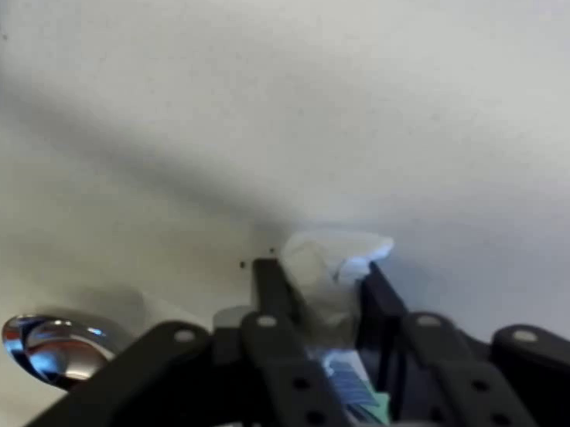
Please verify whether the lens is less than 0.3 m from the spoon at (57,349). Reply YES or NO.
YES
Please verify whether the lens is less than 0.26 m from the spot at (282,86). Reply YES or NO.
YES
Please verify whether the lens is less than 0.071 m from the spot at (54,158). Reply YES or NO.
NO
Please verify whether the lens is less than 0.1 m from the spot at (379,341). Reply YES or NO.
NO
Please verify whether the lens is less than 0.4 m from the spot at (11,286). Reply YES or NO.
YES
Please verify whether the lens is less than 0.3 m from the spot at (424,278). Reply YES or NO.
YES
